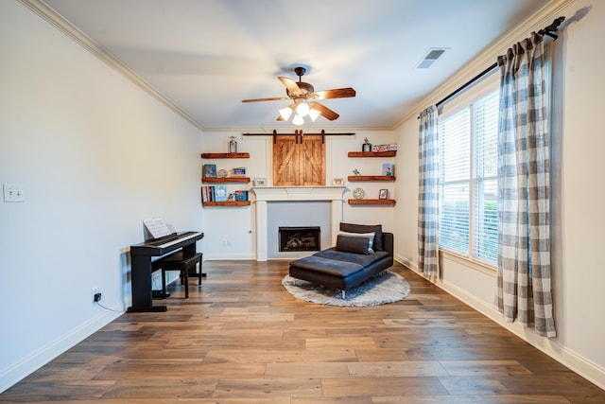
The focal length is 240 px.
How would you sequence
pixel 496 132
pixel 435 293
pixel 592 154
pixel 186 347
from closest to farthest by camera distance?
1. pixel 592 154
2. pixel 186 347
3. pixel 496 132
4. pixel 435 293

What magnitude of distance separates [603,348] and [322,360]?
73.8 inches

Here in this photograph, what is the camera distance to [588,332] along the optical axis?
5.42 feet

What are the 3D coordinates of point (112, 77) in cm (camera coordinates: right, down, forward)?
(-207, -135, 259)

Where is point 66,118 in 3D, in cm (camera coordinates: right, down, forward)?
(-204, -72, 207)

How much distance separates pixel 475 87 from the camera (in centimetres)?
274

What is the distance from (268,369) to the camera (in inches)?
70.6

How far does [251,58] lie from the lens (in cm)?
252

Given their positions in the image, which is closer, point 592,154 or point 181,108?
point 592,154

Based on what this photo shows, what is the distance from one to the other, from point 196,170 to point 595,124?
5.12 metres

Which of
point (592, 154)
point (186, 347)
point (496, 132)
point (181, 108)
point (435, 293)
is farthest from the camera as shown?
point (181, 108)

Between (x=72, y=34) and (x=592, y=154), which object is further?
(x=72, y=34)

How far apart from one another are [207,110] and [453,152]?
3803 mm

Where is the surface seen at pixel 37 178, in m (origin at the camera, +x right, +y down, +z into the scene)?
(-2.03, -0.18, 1.83)

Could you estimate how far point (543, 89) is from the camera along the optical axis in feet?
6.15

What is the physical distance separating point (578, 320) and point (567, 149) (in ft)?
4.06

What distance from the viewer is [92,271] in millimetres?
2309

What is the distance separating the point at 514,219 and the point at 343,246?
2.24 metres

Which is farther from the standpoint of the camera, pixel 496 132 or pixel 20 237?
pixel 496 132

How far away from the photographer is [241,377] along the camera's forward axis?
171cm

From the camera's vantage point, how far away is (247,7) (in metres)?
1.88

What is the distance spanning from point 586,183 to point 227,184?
16.1ft

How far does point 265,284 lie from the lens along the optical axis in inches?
140
